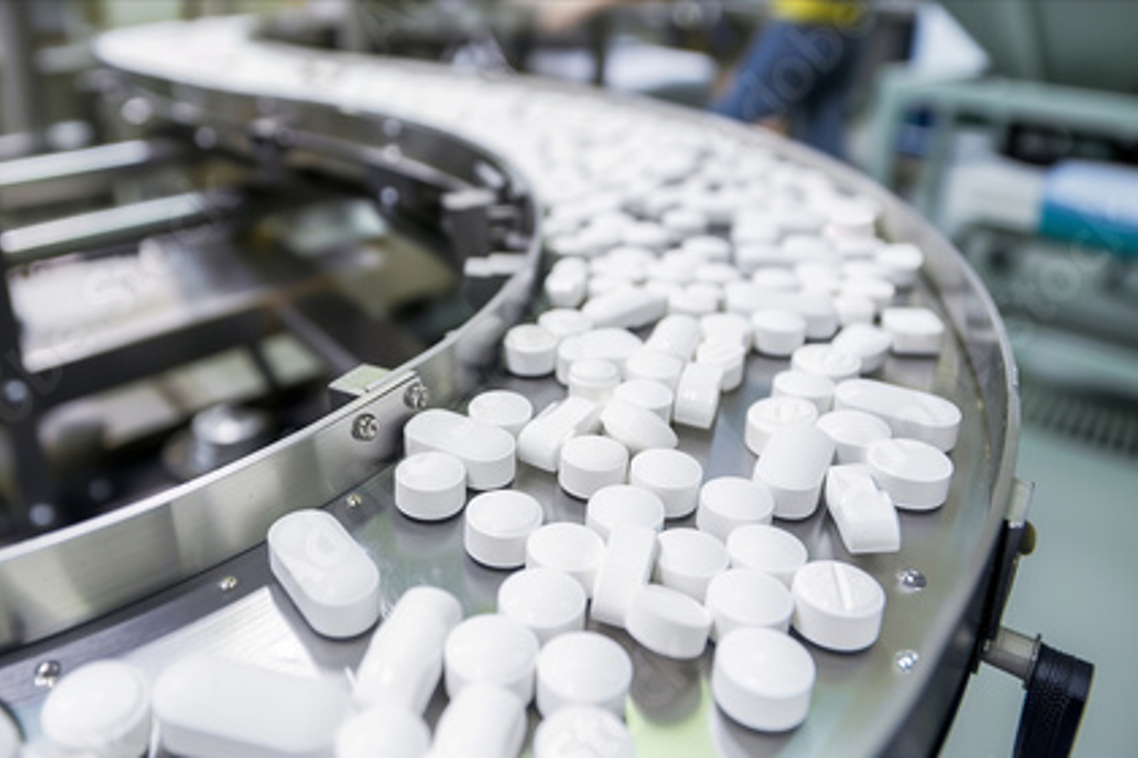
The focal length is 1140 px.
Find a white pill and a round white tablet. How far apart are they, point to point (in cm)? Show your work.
White pill: at (323, 572), depth ≈ 12.8 cm
Round white tablet: at (762, 678), depth ≈ 11.4 cm
Gap across the image ≈ 4.6 cm
Depth gap = 12.8 - 11.4 = 1.4 cm
Total distance = √(gap across the image² + depth gap²) = √(4.6² + 1.4²) = 4.8 cm
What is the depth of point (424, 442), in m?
0.15
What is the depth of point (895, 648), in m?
0.12
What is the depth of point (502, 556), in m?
0.14
